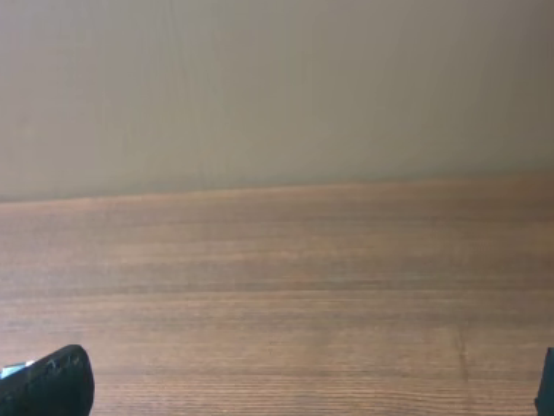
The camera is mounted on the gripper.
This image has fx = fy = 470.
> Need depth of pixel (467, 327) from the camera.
35.5 centimeters
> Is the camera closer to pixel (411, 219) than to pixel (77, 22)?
yes
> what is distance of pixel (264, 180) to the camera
66.2 centimeters
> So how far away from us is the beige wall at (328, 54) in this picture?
56.9 centimeters
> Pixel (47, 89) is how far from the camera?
64.9 centimeters
